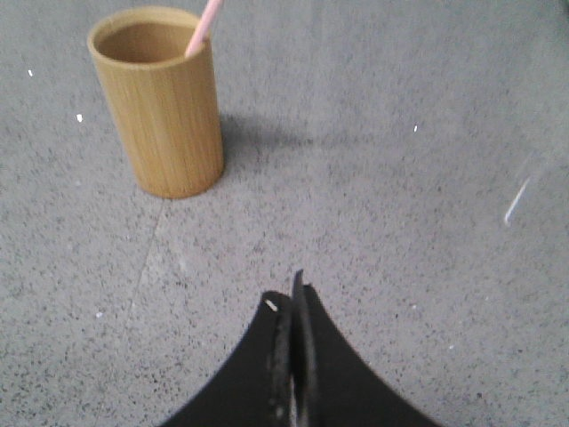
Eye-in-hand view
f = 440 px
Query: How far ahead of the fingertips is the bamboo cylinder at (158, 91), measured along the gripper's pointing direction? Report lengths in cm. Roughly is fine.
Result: Around 20 cm to go.
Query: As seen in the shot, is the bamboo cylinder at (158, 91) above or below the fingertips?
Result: The bamboo cylinder at (158, 91) appears above the fingertips in the shot.
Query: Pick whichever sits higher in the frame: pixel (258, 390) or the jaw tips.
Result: In the frame, the jaw tips appear higher than pixel (258, 390).
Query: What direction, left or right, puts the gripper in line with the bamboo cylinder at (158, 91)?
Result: Hmm, left.
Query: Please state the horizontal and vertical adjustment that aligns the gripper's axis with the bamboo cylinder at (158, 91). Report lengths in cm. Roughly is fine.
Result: The gripper should go 9 cm to the left and 4 cm up.
